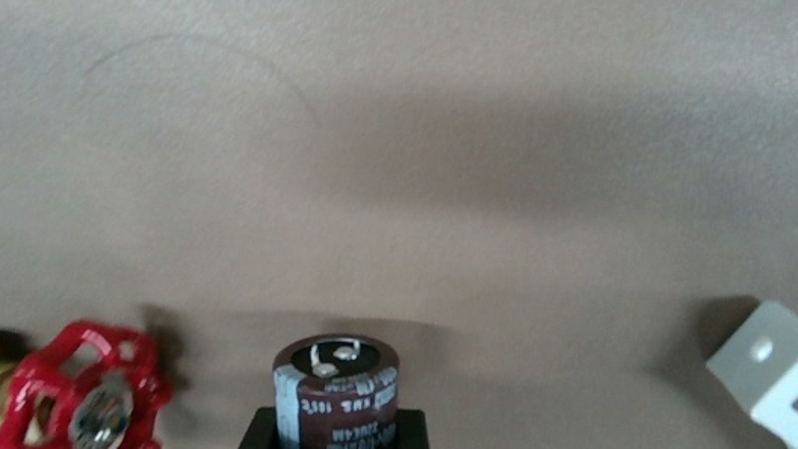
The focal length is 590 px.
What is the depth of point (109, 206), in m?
0.167
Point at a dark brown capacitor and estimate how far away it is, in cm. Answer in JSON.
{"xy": [336, 448], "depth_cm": 12.9}
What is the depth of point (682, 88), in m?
0.148
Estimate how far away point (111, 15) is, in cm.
15.4
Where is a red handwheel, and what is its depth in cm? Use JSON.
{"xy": [76, 414], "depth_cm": 14.3}
